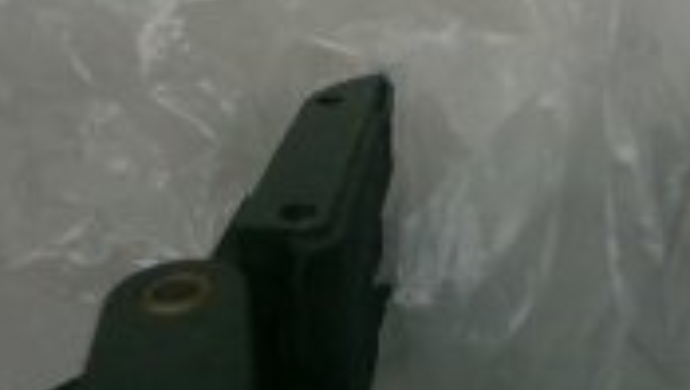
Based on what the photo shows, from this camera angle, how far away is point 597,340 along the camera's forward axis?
3.58 inches

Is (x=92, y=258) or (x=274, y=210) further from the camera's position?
(x=92, y=258)

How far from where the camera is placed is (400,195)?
0.320 ft

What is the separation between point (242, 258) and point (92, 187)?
0.034 m

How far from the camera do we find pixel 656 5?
9.6cm

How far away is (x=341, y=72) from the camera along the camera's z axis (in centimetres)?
10.2

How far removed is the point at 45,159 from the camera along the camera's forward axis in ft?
0.336

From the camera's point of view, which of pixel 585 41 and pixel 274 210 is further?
pixel 585 41

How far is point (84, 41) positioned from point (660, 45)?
0.221 ft

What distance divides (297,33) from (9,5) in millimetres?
33

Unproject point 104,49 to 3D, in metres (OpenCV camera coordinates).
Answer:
(-0.028, -0.017, 0.104)

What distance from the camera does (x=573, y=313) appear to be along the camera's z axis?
92 mm

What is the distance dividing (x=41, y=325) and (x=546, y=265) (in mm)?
59

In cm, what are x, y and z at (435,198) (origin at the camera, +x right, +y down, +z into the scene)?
(1.0, 0.0, 9.6)

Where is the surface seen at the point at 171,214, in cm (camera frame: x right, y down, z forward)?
(-1.9, 0.2, 10.1)

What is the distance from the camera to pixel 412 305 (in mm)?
94

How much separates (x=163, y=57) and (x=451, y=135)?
35 millimetres

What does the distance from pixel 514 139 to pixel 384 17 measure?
0.022m

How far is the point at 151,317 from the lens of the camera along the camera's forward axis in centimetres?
6.8

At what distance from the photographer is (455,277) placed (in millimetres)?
93

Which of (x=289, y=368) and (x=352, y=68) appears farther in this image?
(x=352, y=68)
